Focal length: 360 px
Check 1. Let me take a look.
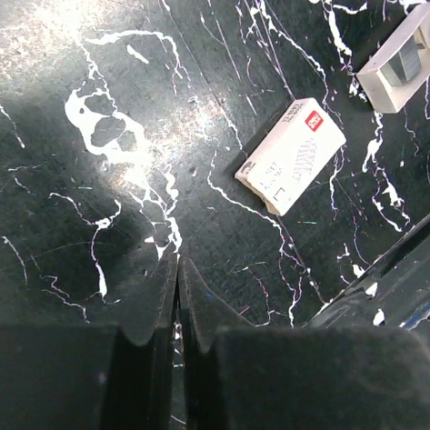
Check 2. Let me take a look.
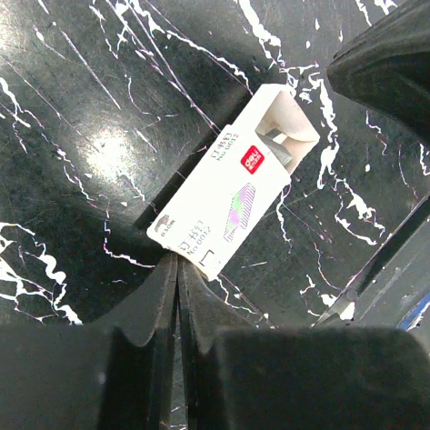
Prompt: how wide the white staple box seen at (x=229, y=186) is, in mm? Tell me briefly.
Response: Approximately 32 millimeters.

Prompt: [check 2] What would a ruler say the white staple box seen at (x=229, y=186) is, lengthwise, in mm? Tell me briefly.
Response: Estimated 71 millimeters.

